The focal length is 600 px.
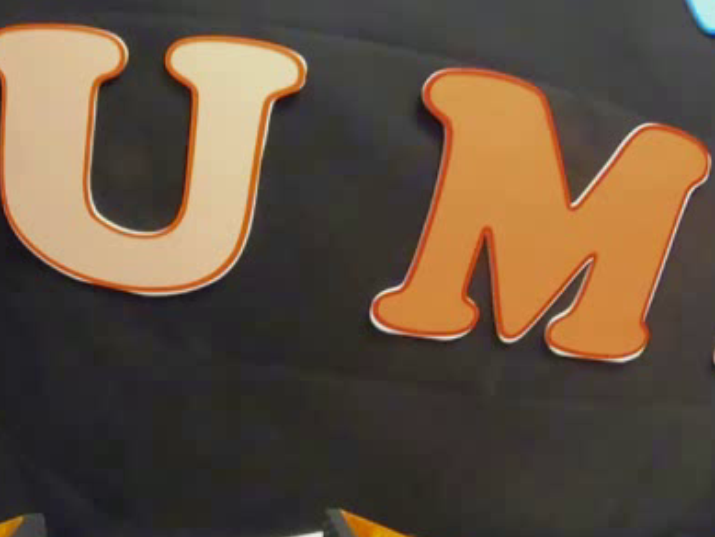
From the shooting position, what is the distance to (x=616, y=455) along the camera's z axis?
71.8 centimetres

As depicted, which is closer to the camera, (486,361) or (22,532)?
(22,532)

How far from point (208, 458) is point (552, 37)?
665mm

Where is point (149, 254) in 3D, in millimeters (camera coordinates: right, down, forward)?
(-211, -17, 574)

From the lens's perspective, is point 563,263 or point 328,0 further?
point 563,263

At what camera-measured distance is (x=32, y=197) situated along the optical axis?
1.786 ft

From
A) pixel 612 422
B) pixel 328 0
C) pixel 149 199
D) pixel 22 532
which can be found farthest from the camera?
pixel 612 422

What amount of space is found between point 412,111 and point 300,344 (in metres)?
0.294

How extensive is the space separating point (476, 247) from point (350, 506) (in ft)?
1.316

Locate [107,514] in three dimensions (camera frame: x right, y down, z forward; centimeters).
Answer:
(-33.6, 40.4, 71.6)

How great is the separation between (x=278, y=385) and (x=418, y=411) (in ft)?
0.544

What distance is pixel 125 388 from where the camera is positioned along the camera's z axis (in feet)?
2.080

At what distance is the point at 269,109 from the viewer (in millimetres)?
529

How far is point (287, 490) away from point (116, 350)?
0.294 metres

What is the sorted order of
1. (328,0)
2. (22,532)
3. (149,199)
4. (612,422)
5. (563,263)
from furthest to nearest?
(612,422)
(563,263)
(149,199)
(328,0)
(22,532)

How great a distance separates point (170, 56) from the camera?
0.504 metres

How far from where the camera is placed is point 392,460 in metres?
0.681

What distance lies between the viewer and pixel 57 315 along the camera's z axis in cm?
60.2

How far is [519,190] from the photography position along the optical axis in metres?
0.580

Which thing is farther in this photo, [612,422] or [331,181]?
[612,422]

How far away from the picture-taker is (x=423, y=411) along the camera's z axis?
0.660 meters

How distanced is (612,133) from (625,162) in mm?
38

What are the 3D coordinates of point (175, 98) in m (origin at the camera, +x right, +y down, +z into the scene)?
(-0.166, -0.187, 0.521)
